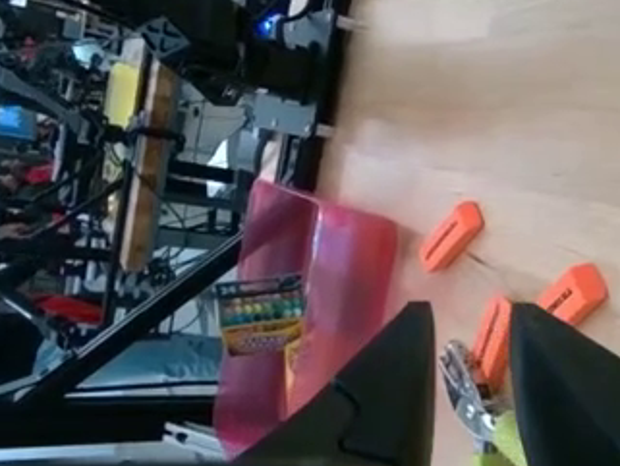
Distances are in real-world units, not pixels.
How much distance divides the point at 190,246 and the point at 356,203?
55.42 inches

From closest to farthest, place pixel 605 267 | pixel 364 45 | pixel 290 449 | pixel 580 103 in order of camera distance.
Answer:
1. pixel 290 449
2. pixel 605 267
3. pixel 580 103
4. pixel 364 45

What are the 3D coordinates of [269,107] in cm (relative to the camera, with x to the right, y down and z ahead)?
(-4.3, -14.2, 72.5)

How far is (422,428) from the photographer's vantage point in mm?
81

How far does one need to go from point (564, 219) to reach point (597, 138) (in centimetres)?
4.6

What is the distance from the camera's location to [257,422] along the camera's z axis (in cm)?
63.5

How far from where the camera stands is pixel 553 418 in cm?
8.1

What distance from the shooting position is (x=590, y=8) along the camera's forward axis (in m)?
0.319

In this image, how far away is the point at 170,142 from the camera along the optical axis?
1838 mm

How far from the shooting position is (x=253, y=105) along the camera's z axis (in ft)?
2.513

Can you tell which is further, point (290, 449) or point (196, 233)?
point (196, 233)

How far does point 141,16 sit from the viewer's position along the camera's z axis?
55.0cm

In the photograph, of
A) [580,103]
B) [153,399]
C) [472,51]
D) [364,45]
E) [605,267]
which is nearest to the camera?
[605,267]

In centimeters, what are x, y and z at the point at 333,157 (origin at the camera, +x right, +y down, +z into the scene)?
(2.4, -7.4, 61.9)

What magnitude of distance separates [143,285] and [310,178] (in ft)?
4.576

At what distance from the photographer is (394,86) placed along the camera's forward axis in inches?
20.35

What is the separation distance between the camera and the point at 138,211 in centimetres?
183.6

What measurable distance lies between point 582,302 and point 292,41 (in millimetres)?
453

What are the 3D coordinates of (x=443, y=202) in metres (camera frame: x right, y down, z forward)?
(0.094, -0.022, 0.432)

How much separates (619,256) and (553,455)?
233 millimetres

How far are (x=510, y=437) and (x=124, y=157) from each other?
1764 millimetres

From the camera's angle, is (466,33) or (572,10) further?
(466,33)

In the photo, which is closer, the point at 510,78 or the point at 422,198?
the point at 510,78
